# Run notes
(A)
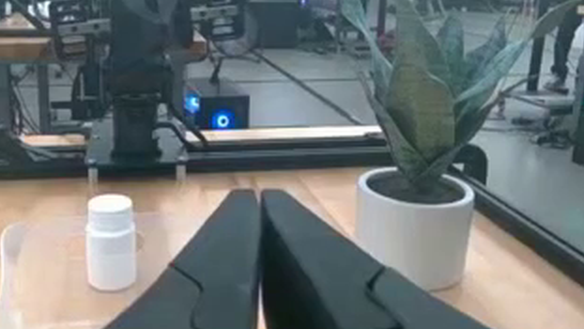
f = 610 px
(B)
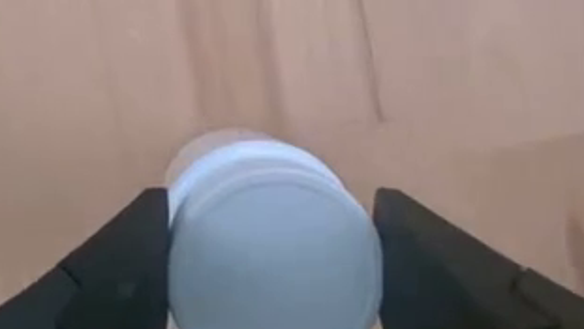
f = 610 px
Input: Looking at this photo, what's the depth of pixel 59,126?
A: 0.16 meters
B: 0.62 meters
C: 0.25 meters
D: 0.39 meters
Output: A
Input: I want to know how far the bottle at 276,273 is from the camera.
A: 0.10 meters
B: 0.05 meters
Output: A
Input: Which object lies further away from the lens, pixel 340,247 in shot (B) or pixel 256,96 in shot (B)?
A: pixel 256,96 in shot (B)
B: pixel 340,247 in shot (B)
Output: A
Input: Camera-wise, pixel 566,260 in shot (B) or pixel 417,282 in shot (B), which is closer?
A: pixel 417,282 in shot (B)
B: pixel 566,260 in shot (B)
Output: A
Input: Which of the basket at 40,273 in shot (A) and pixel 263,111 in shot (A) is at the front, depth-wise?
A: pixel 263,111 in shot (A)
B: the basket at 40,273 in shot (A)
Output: B
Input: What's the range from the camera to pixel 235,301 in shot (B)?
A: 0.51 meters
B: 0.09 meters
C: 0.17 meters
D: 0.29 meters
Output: B
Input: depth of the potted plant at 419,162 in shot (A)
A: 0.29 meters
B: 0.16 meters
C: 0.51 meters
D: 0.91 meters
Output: C
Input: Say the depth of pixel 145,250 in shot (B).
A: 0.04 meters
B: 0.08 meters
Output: B
